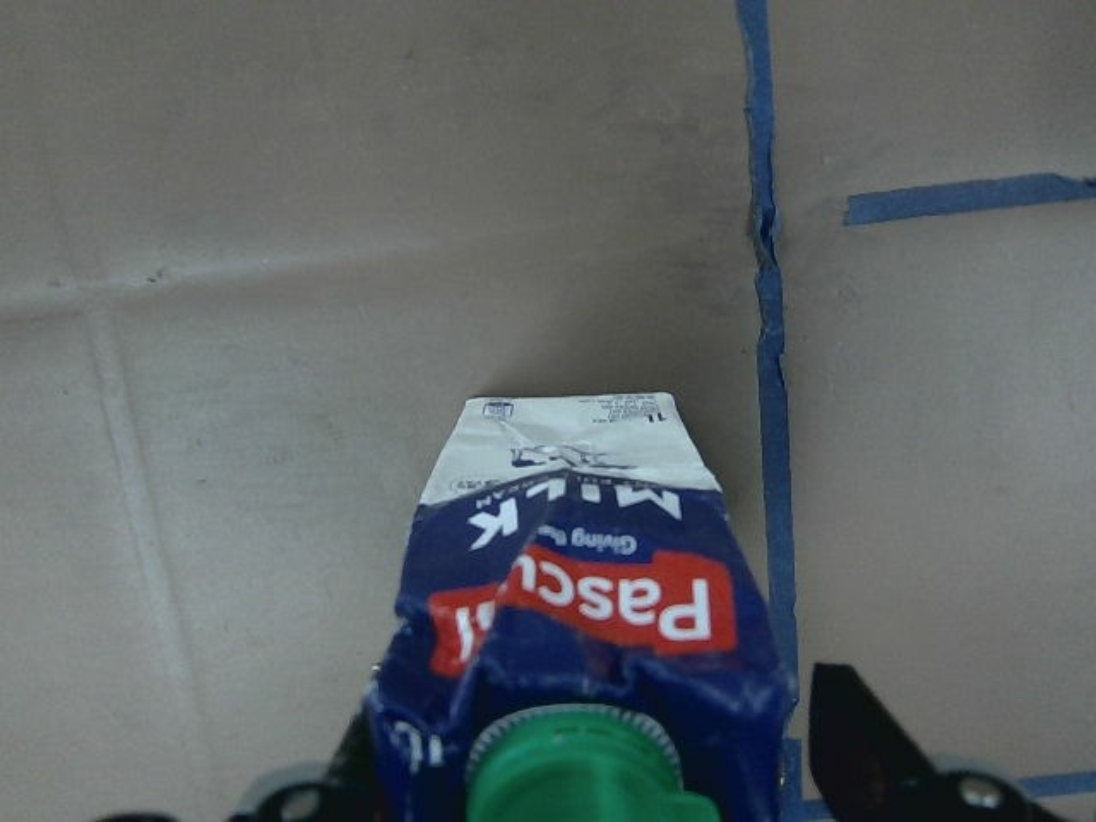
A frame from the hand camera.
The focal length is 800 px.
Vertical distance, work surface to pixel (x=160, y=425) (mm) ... 0
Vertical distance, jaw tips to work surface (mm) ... 141
